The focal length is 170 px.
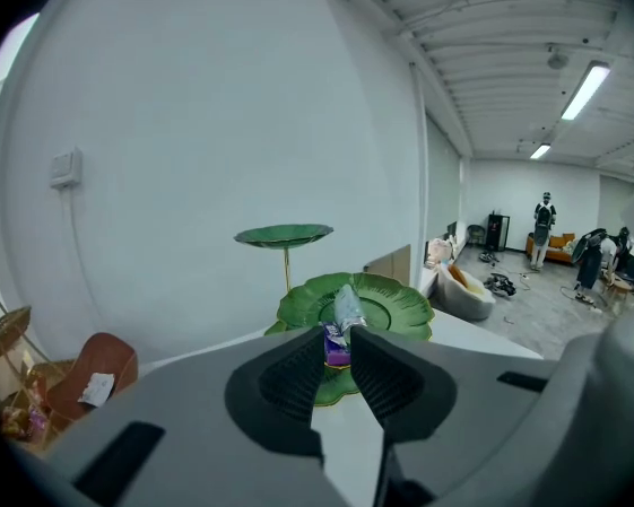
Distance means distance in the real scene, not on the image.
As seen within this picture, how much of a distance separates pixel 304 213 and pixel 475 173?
5395 mm

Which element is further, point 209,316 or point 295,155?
point 295,155

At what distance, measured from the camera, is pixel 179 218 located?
15.37 inches

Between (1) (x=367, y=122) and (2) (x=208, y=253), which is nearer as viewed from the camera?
(2) (x=208, y=253)

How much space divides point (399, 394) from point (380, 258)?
0.987 m

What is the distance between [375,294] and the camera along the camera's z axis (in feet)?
0.892

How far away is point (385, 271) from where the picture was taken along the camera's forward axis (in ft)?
3.405

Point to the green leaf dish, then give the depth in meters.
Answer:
(407,305), 0.222 meters

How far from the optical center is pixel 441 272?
6.189 feet

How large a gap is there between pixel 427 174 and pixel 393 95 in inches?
28.94

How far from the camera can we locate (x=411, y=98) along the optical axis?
0.985 metres

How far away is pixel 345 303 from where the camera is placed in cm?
21.6

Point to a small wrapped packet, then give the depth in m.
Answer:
[340,321], 0.193 m

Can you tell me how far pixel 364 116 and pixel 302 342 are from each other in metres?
1.008

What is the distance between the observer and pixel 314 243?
0.686m

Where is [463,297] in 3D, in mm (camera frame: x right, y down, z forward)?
(1686, 545, 1546)

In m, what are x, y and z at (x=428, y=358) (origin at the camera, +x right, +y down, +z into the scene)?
(0.048, 0.048, 0.060)

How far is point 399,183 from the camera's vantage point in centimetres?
101.9

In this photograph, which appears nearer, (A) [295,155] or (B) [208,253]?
(B) [208,253]
